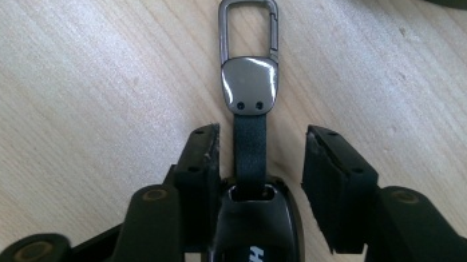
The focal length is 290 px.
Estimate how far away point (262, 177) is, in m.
0.097
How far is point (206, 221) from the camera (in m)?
0.074
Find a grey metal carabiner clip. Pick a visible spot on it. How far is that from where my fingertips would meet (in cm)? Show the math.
Where the fingertips would meet: at (262, 155), depth ≈ 11.2 cm
Grey metal carabiner clip: at (250, 72), depth ≈ 10.3 cm
Forward = object depth - fingertip depth = 10.3 - 11.2 = -0.9 cm
Right of the fingertips ≈ -0.5 cm
Down from the fingertips ≈ -3.0 cm
Total distance = √(forward² + right² + down²) = √((-0.9)² + (-0.5)² + (-3.0)²) = 3.2 cm
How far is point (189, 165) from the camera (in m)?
0.073
